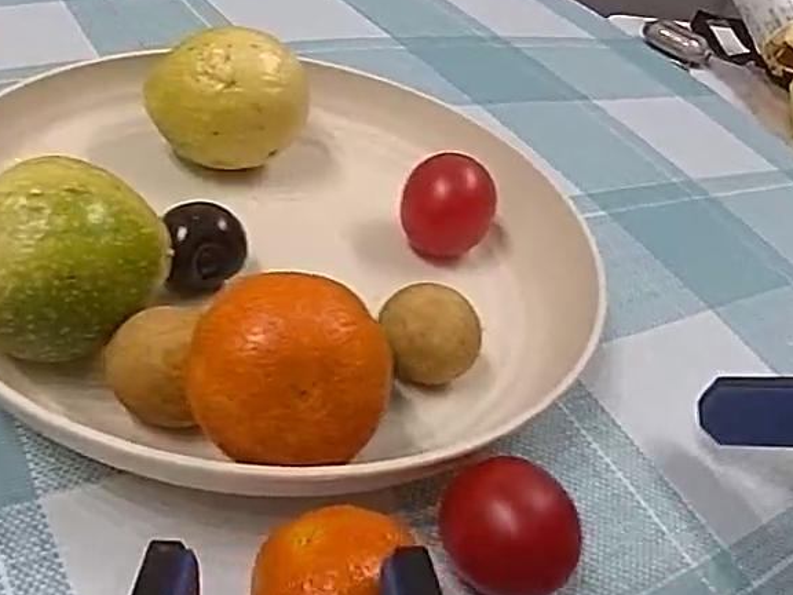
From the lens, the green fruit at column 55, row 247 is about seventeen centimetres away.
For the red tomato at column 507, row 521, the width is three centimetres.
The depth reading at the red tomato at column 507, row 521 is sixteen centimetres.
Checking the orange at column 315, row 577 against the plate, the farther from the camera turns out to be the plate.
